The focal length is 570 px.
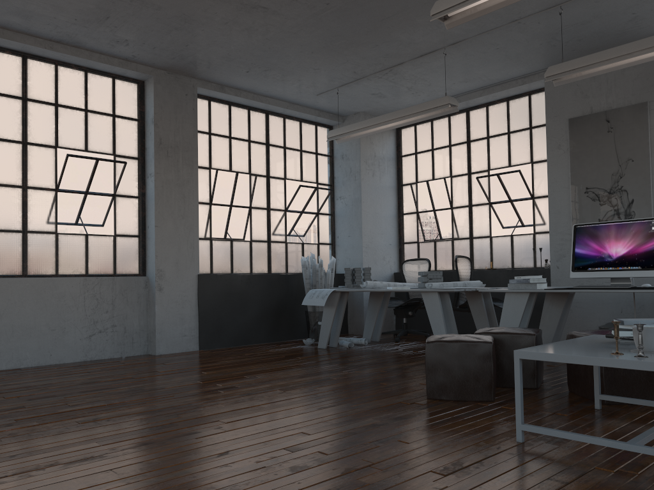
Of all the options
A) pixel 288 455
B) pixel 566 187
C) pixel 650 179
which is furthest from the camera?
pixel 566 187

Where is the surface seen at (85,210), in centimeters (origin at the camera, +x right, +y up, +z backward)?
(-268, 55, -629)

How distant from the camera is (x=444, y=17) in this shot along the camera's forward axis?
3917mm

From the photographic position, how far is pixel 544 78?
679 cm

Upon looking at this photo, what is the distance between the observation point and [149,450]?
8.98 feet

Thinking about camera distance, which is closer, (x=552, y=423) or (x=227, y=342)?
(x=552, y=423)

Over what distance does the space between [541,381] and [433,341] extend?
40.2 inches

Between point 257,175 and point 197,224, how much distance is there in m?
1.33

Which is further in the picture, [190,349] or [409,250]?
[409,250]

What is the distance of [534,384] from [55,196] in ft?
16.3

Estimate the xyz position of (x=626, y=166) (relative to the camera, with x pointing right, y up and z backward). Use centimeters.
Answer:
(322, 101, -610)

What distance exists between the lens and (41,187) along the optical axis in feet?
19.1

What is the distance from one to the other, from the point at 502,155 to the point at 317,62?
2821mm

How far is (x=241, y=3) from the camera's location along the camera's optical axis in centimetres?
499

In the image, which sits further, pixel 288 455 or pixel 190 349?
pixel 190 349

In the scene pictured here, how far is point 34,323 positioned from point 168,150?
7.76 ft

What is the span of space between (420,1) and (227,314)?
162 inches

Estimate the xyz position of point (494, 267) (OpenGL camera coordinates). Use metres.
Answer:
(2.25, -0.08, -7.60)

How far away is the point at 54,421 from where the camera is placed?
3.35 meters

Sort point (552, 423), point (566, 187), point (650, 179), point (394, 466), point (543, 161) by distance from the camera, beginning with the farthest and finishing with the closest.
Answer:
1. point (543, 161)
2. point (566, 187)
3. point (650, 179)
4. point (552, 423)
5. point (394, 466)

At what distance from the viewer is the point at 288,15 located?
17.2 feet

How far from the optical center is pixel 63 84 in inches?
237

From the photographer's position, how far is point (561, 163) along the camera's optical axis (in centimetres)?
663
